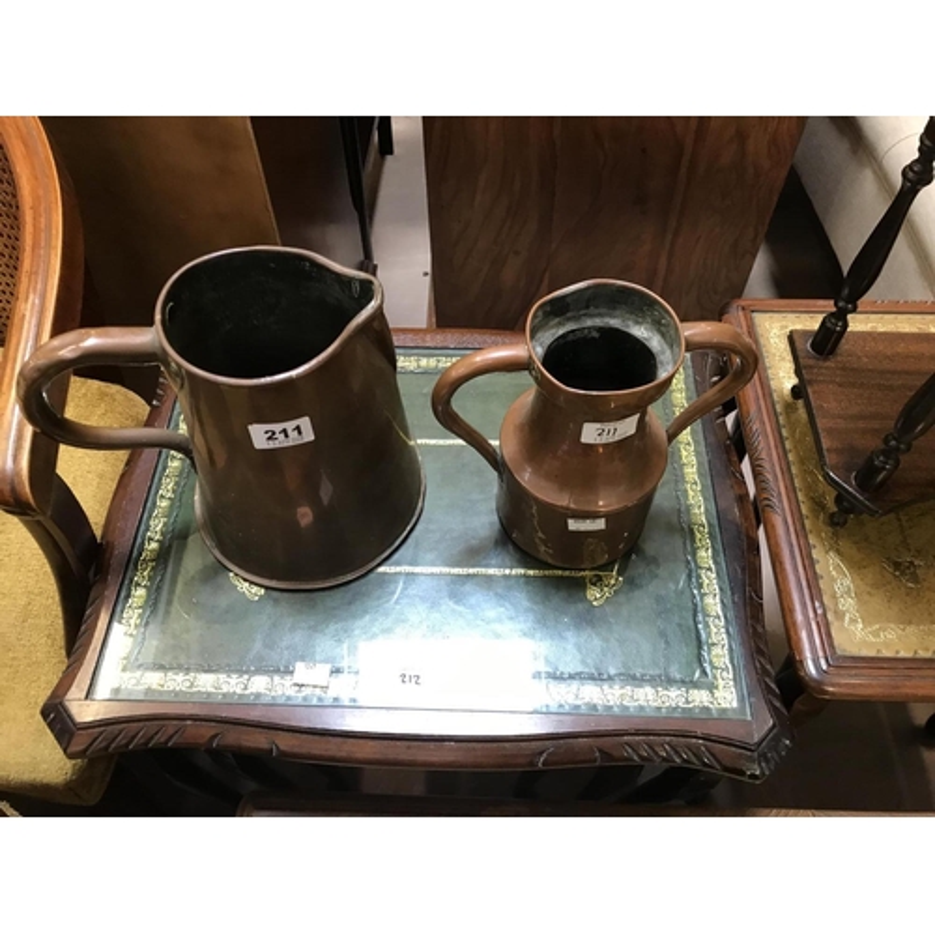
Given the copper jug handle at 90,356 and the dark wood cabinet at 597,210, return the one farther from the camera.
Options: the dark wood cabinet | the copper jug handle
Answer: the dark wood cabinet
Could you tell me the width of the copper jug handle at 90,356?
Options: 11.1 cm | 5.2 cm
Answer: 11.1 cm
